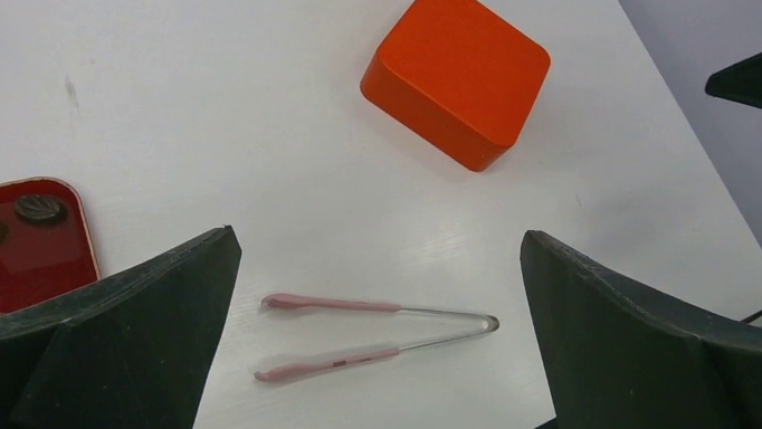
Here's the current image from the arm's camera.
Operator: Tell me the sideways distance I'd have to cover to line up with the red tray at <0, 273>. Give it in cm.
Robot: Maybe 30.1 centimeters to the left.
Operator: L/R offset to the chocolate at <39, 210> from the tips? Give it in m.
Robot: Maybe 0.284 meters to the left.
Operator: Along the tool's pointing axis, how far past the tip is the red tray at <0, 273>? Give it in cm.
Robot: 9.3 centimeters in the pointing direction.
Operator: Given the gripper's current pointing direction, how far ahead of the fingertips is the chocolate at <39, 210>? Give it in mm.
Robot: Close to 141 millimeters.
